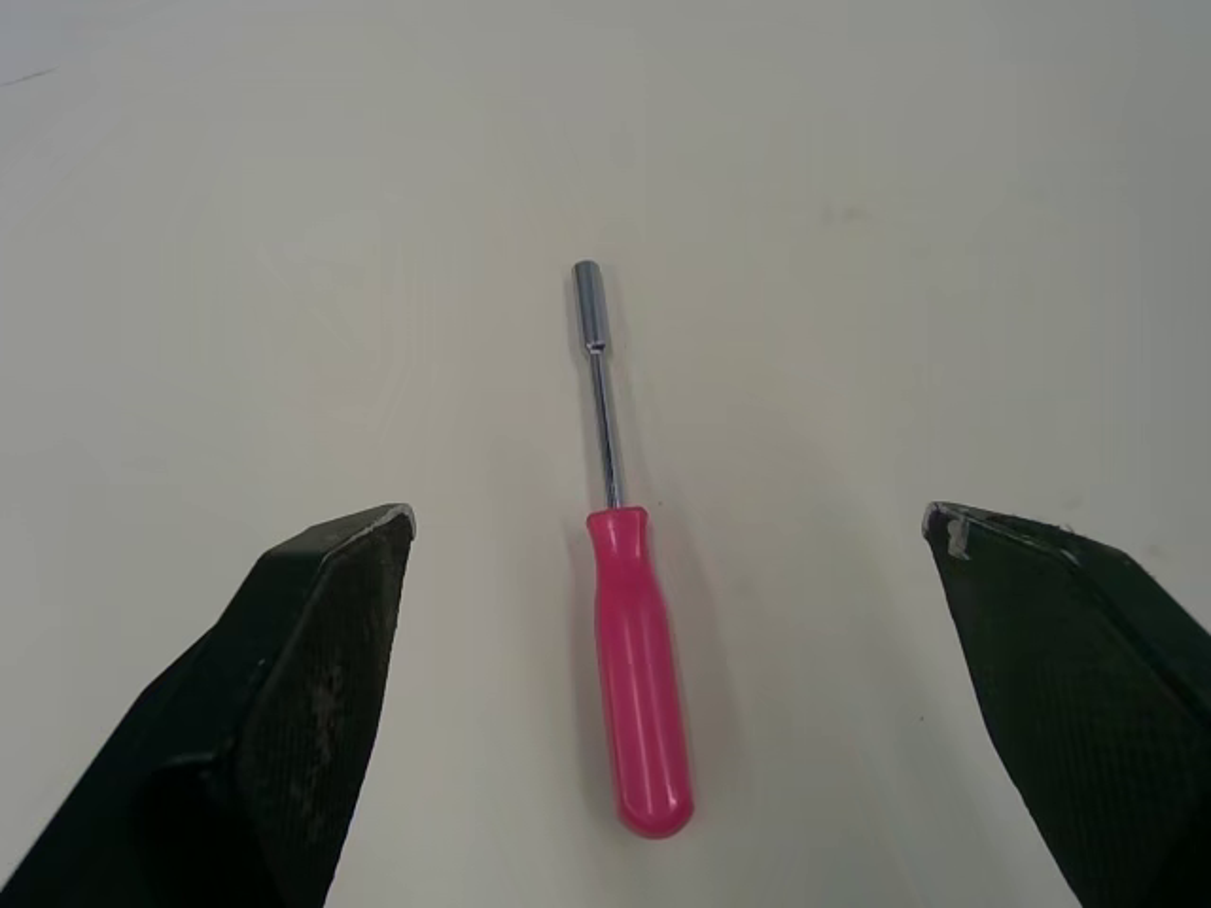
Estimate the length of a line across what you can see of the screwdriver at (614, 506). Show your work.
Real size ≈ 17.8 cm
Opposite edges: (581, 261), (660, 839)
Apparent size = sqrt((660 - 581)^2 + (839 - 261)^2) = 583 px
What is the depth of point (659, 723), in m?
0.19
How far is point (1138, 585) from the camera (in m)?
0.07
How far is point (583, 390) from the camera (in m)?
0.24
